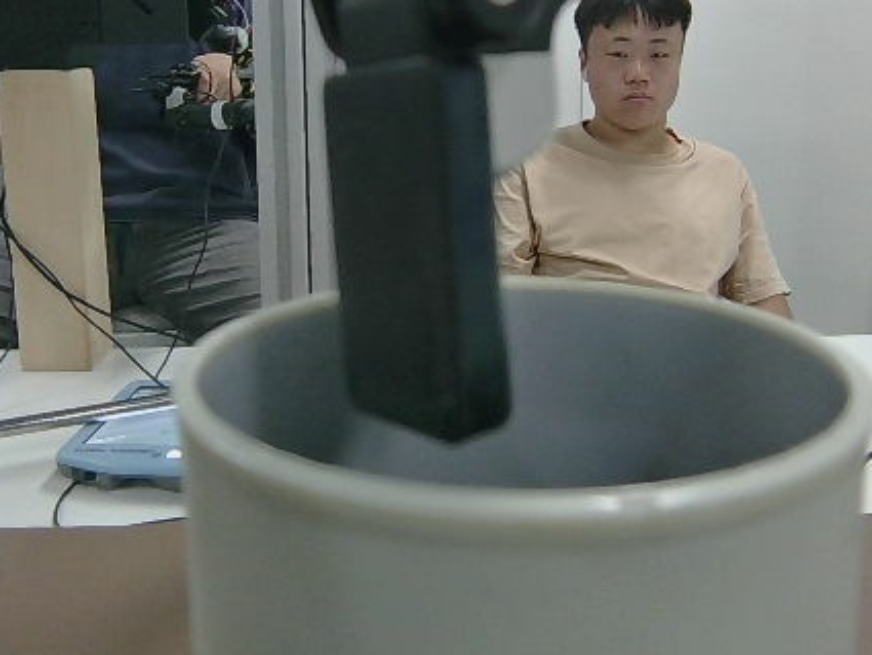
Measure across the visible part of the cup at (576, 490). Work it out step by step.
Actual span ≈ 7.2 cm
Endpoints: (187, 490), (860, 490)
Span in pixels = 860 − 187 = 673 px
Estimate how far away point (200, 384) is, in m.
0.116
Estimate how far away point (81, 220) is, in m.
1.234
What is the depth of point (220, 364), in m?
0.126
